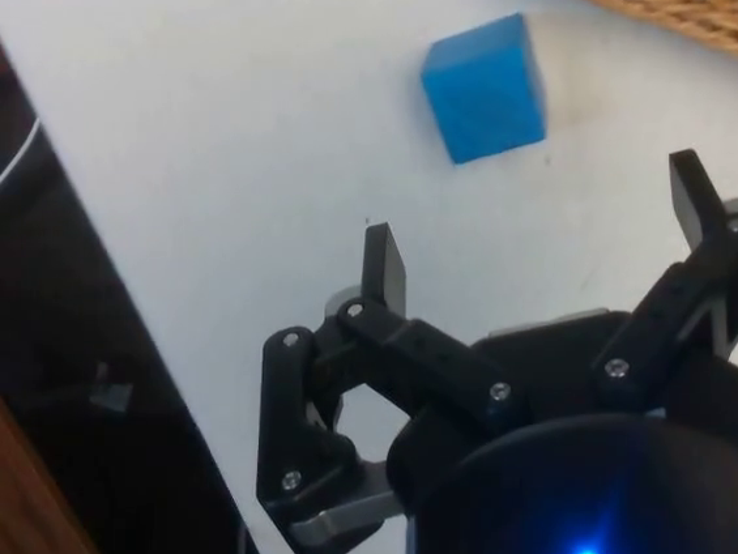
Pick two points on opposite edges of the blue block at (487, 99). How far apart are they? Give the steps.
Actual span: about 6.3 cm
Edges: (466, 31), (503, 150)
Span in pixels = sqrt((503 - 466)^2 + (150 - 31)^2) = 125 px
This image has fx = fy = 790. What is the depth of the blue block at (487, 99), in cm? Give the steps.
Distance = focal length * actual span / span in pixels = 790 * 6.3 / 125 = 39.8 cm
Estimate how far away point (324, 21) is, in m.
0.412
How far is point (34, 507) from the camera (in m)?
0.734
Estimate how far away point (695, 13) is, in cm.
33.1
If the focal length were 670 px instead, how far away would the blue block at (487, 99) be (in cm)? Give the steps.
Distance = focal length * actual span / span in pixels = 670 * 6.3 / 125 = 33.8 cm
